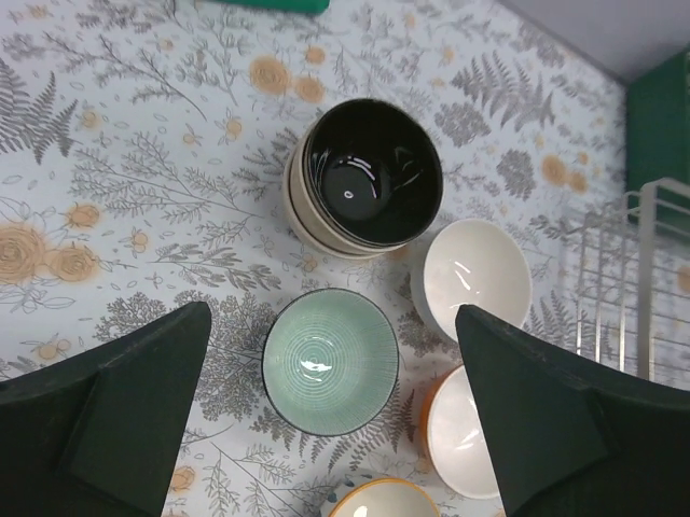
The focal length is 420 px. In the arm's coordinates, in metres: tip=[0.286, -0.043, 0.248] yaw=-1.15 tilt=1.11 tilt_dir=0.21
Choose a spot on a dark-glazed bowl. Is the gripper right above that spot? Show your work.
Dark-glazed bowl: pixel (372, 171)
Spot straight below the gripper: (232, 331)
Error right in the picture ≈ 0.097 m
Error up in the picture ≈ 0.130 m
Picture right, in the arm's axes = (cos(yaw), sin(yaw)) = (cos(-1.15), sin(-1.15)) = (0.408, -0.913)
Picture up, in the arm's axes = (-sin(yaw), cos(yaw)) = (0.913, 0.408)
Move = error right * picture right + error up * picture up = 0.097 * (0.408, -0.913) + 0.130 * (0.913, 0.408) = (0.158, -0.036) m
Target = tip + move = (0.286, -0.043) + (0.158, -0.036) = (0.444, -0.079) m
Distance to move = sqrt(0.158^2 + (-0.036)^2) = 0.162 m
Lined up (within 0.02 m)? 0.162 >= 0.02, so no
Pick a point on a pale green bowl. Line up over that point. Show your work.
Pale green bowl: pixel (331, 345)
Spot straight below the gripper: (232, 331)
Error right in the picture ≈ 0.086 m
Error up in the picture ≈ -0.012 m
Picture right, in the arm's axes = (cos(yaw), sin(yaw)) = (cos(-1.15), sin(-1.15)) = (0.408, -0.913)
Picture up, in the arm's axes = (-sin(yaw), cos(yaw)) = (0.913, 0.408)
Move = error right * picture right + error up * picture up = 0.086 * (0.408, -0.913) + (-0.012) * (0.913, 0.408) = (0.024, -0.083) m
Target = tip + move = (0.286, -0.043) + (0.024, -0.083) = (0.310, -0.126) m
Distance to move = sqrt(0.024^2 + (-0.083)^2) = 0.086 m
Lined up to begin with (within 0.02 m)? 0.086 >= 0.02, so no
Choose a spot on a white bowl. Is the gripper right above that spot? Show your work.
White bowl: pixel (472, 264)
Spot straight below the gripper: (232, 331)
Error right in the picture ≈ 0.224 m
Error up in the picture ≈ 0.066 m
Picture right, in the arm's axes = (cos(yaw), sin(yaw)) = (cos(-1.15), sin(-1.15)) = (0.408, -0.913)
Picture up, in the arm's axes = (-sin(yaw), cos(yaw)) = (0.913, 0.408)
Move = error right * picture right + error up * picture up = 0.224 * (0.408, -0.913) + 0.066 * (0.913, 0.408) = (0.152, -0.178) m
Target = tip + move = (0.286, -0.043) + (0.152, -0.178) = (0.438, -0.221) m
Distance to move = sqrt(0.152^2 + (-0.178)^2) = 0.234 m
Lined up (within 0.02 m)? 0.234 >= 0.02, so no
